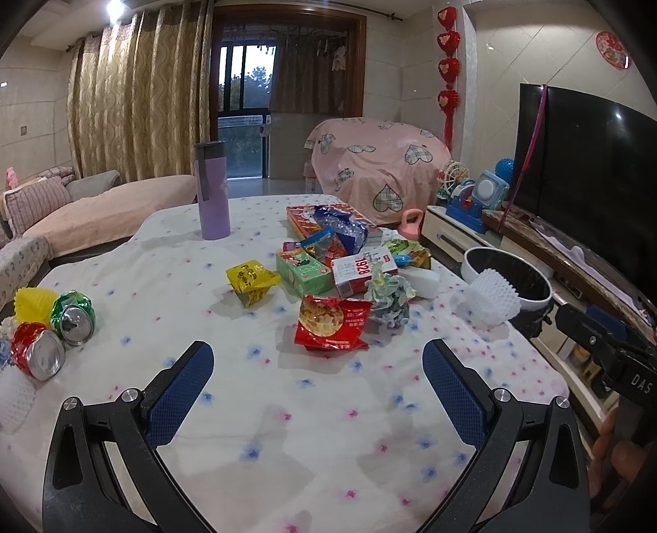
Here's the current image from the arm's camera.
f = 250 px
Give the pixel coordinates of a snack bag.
(331,324)
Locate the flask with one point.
(212,191)
